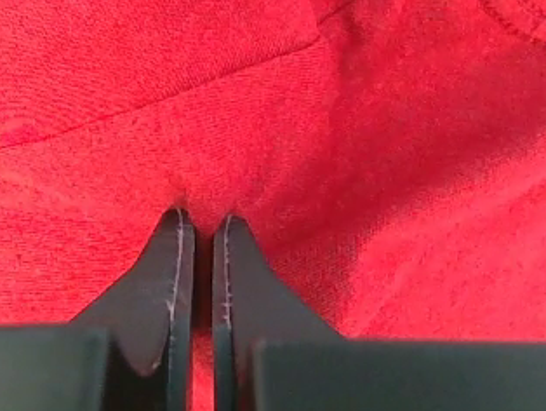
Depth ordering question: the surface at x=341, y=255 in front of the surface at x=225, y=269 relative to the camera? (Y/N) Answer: N
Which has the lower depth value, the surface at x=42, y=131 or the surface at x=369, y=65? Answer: surface at x=42, y=131
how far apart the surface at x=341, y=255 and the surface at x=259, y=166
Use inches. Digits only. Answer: 1.2
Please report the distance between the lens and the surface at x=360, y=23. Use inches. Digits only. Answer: 6.5
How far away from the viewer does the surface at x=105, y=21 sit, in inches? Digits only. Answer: 5.6
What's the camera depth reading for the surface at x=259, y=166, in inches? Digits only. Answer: 6.4
